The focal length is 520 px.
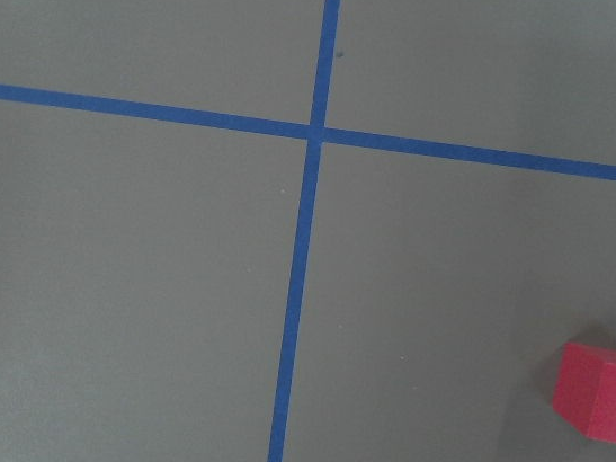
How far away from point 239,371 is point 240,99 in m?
0.188

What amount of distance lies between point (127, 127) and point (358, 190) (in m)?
0.164

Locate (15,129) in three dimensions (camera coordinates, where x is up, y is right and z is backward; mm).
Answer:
(70, -200, -360)

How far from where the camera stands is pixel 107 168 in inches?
14.20

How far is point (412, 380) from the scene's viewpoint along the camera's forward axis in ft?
1.210

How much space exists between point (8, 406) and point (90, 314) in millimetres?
88

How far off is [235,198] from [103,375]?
0.155 metres

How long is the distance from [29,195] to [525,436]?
0.385 meters

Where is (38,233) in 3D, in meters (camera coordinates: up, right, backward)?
(-0.002, -0.185, -0.364)

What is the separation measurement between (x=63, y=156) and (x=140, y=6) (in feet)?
0.376

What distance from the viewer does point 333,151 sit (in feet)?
1.177

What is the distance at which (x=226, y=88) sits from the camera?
1.169 feet

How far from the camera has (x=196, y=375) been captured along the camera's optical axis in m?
0.370

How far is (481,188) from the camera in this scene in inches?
14.14

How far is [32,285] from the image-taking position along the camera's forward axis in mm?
367

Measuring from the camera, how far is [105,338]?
1.209 feet

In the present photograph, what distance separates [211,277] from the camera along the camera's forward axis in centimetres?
36.5

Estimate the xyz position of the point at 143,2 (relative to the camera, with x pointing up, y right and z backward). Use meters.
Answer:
(0.155, -0.111, -0.353)
